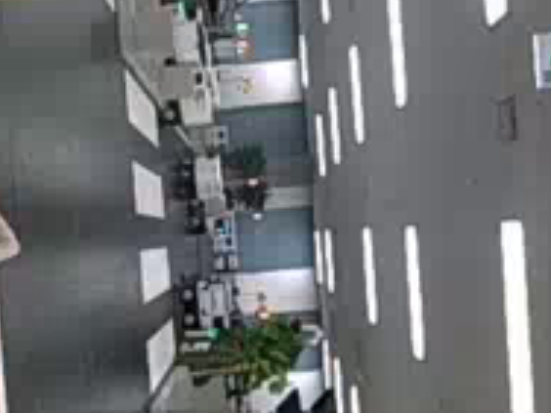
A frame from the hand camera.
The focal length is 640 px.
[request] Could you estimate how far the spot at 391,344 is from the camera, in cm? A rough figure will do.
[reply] It's roughly 762 centimetres from the lens.
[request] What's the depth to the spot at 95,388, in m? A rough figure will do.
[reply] I'd say 4.35 metres.
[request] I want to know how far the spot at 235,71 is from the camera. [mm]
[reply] Depth: 11060 millimetres.
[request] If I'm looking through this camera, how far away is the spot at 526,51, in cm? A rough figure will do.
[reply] Around 365 centimetres.
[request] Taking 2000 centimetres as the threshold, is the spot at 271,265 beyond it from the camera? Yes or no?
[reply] no
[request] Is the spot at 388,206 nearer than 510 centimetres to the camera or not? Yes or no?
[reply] no
